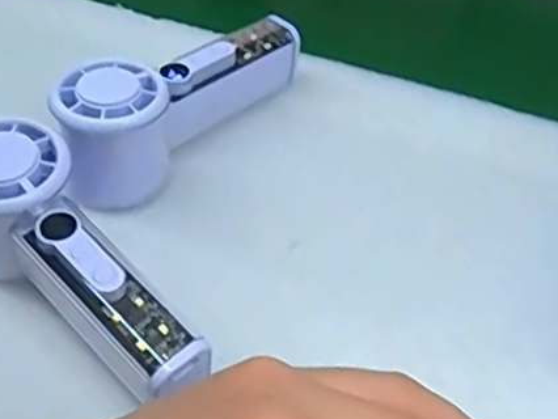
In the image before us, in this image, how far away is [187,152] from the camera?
0.404 m

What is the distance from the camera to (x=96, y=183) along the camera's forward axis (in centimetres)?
37.2

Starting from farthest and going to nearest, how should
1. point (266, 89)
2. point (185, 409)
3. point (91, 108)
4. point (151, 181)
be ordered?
1. point (266, 89)
2. point (151, 181)
3. point (91, 108)
4. point (185, 409)

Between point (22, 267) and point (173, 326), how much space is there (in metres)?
0.089

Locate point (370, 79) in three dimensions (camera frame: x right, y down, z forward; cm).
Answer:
(5.5, -7.9, 45.4)

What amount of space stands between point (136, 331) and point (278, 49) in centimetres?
20.1

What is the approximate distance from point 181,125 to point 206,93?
22 mm

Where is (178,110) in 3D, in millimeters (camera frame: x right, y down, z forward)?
(-53, -52, 390)

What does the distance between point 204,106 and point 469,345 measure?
182mm

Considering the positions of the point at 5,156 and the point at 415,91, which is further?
the point at 415,91

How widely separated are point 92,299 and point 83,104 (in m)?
0.103

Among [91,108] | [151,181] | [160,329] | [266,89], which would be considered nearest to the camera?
[160,329]

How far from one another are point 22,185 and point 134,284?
2.61 inches

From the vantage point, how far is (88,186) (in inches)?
14.50

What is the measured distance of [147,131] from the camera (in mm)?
383

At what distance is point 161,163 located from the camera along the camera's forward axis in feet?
1.295

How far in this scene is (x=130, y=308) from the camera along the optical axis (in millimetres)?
299

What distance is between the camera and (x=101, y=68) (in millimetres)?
369

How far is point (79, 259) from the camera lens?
0.994 ft

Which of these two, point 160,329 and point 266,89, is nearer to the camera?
point 160,329

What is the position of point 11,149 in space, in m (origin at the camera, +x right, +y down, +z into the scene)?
(-0.119, -0.026, 0.324)

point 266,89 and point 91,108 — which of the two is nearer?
point 91,108

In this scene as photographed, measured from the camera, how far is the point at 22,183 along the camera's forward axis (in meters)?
0.316
